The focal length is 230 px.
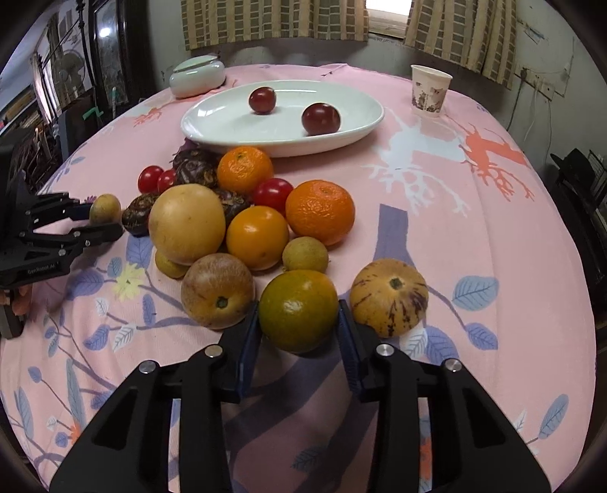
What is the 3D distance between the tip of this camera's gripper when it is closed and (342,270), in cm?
3.8

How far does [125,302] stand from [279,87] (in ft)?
1.240

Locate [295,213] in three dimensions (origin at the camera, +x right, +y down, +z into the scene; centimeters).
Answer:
(-0.3, -2.0, 13.9)

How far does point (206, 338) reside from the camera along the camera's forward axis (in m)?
0.118

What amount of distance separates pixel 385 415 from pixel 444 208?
18.0cm

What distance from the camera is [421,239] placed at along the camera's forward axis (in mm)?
157

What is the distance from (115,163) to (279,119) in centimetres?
25.6

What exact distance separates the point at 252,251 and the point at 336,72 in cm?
51.8

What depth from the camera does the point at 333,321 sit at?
4.07 inches

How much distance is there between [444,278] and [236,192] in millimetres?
162

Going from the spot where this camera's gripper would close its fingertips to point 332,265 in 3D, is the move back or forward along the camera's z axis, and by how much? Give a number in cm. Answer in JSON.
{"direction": "forward", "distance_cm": 2.0}

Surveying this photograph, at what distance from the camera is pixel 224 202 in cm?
15.2

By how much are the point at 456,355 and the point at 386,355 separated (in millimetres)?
76

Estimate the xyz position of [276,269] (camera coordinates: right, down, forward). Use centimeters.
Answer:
(-1.5, 1.4, 14.7)

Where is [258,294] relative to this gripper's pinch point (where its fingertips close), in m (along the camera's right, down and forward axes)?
(-0.026, -0.008, 0.008)

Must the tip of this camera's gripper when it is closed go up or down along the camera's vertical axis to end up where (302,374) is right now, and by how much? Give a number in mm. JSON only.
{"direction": "down", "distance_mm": 29}

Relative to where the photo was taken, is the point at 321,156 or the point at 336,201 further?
the point at 321,156

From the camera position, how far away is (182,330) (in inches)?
4.70

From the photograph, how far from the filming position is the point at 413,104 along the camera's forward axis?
317 mm

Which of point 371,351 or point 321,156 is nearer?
point 371,351

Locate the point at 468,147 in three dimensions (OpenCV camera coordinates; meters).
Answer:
(0.230, -0.138, 0.237)

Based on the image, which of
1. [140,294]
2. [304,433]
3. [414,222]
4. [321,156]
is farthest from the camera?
[321,156]

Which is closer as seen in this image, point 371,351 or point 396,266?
point 371,351

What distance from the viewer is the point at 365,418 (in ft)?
0.301

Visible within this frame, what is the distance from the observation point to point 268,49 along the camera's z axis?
32.03 inches

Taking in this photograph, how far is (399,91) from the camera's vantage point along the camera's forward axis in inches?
14.57

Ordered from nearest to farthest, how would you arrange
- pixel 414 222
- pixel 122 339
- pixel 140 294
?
pixel 122 339 → pixel 140 294 → pixel 414 222
